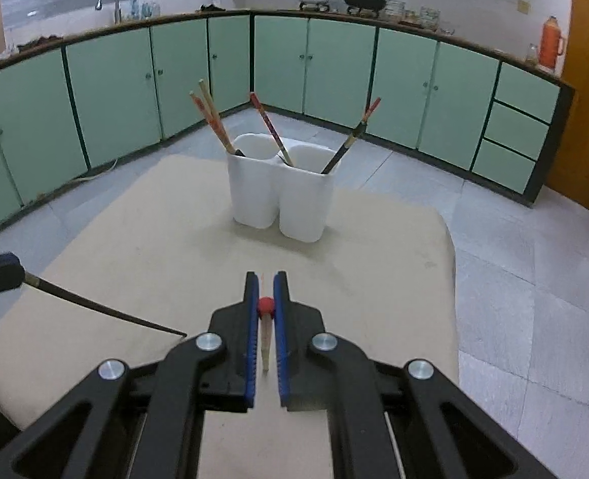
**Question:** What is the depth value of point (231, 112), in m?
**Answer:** approx. 2.144 m

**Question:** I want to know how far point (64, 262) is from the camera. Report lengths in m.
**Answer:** approx. 0.376 m

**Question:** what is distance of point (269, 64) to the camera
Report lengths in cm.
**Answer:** approx. 197.0 cm

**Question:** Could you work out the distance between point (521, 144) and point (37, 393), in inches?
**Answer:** approx. 80.2 in

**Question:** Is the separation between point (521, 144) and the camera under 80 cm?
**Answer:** no

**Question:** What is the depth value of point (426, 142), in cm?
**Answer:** approx. 170.1 cm

